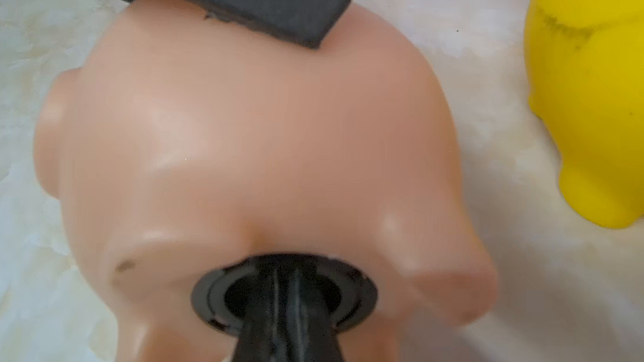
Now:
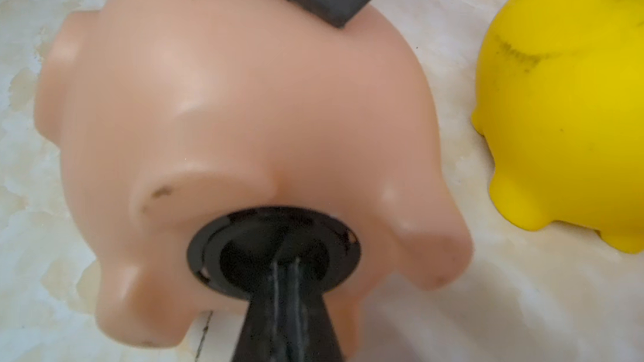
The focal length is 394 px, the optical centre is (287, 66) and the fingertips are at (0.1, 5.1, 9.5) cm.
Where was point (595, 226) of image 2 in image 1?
out of view
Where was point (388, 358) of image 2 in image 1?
out of view
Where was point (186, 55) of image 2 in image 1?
[148, 110]
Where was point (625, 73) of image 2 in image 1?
out of view
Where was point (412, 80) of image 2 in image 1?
[415, 87]
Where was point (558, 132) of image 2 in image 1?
[628, 116]
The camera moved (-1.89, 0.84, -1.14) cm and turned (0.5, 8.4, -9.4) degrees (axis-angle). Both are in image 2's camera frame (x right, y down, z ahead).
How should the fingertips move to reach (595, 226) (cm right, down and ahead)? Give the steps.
In image 1: out of view, so can't triangulate
Depth ~ 16.7 cm
Right of the camera ~ 13.1 cm
Down from the camera ~ 6.4 cm
Offset = (right, down, depth) - fingertips = (13.1, 6.4, 16.7) - (0.1, 5.1, 9.5) = (13.0, 1.3, 7.2) cm
If I closed now, would that point be between the fingertips? no
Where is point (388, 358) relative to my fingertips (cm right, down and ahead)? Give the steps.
In image 1: out of view, so can't triangulate
Depth ~ 13.9 cm
Right of the camera ~ 3.6 cm
Down from the camera ~ 9.6 cm
Offset = (right, down, depth) - fingertips = (3.6, 9.6, 13.9) - (0.1, 5.1, 9.5) = (3.5, 4.5, 4.4) cm
If I closed now, would that point be between the fingertips? no
